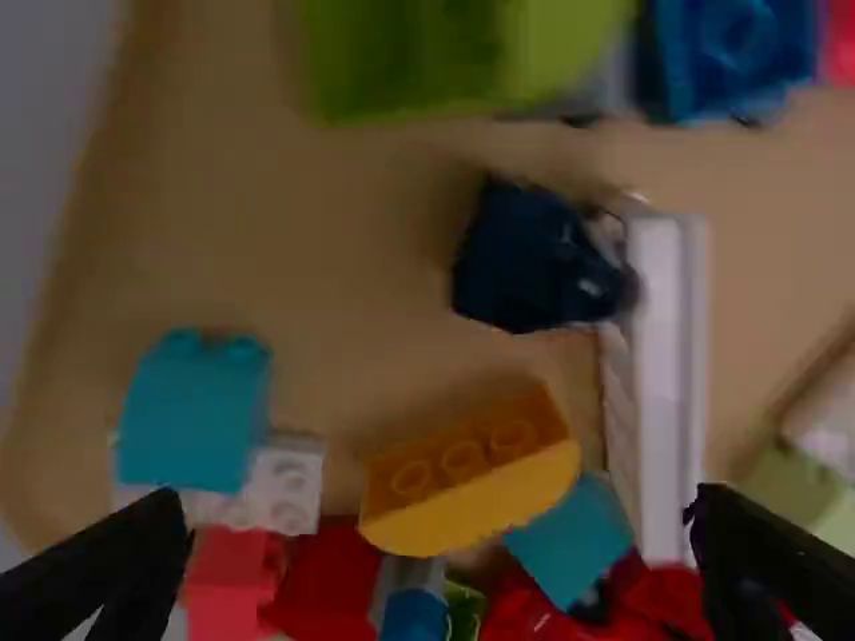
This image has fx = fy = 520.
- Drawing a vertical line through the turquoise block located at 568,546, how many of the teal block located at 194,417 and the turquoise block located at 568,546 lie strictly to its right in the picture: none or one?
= none
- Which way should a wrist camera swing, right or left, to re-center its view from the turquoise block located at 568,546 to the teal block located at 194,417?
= left
